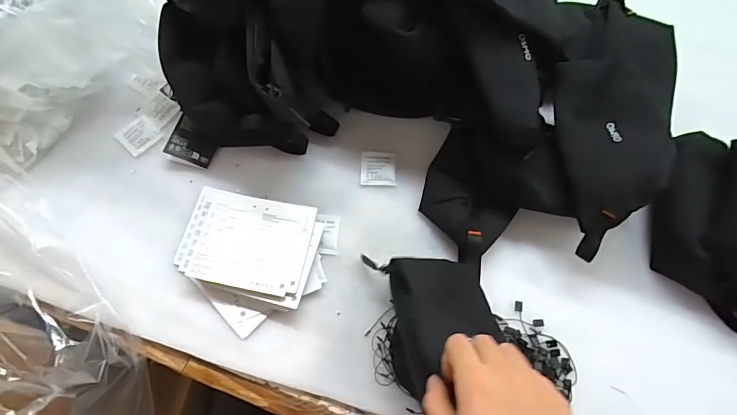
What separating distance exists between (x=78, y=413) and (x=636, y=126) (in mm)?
570

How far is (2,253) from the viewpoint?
0.390m

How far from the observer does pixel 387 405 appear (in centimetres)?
38.9

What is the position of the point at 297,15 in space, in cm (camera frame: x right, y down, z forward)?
(-6.3, -16.9, 37.0)

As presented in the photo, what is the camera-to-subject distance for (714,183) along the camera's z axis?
0.443m

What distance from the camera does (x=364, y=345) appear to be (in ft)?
1.342

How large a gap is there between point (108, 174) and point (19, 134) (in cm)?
10.0

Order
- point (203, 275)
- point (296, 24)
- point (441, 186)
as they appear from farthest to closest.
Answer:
1. point (441, 186)
2. point (203, 275)
3. point (296, 24)

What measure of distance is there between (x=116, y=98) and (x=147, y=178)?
0.117m

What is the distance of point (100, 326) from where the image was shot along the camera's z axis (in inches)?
15.24

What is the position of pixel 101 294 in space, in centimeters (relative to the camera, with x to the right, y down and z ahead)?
(-25.3, 8.3, 39.8)

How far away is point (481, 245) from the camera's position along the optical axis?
1.409ft

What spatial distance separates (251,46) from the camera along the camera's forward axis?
382 mm

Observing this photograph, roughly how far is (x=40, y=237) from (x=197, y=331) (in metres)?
0.171

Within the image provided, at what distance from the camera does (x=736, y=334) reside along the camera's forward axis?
1.372 ft

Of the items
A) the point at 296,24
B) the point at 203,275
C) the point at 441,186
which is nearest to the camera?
the point at 296,24

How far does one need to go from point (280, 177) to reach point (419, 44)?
0.207m

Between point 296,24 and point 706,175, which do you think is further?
point 706,175

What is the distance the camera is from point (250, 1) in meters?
0.372

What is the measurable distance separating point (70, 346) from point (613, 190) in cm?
52.8

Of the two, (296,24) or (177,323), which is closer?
(296,24)

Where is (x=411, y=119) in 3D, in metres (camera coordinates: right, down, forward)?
(0.051, -0.106, 0.504)

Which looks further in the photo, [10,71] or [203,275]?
[10,71]
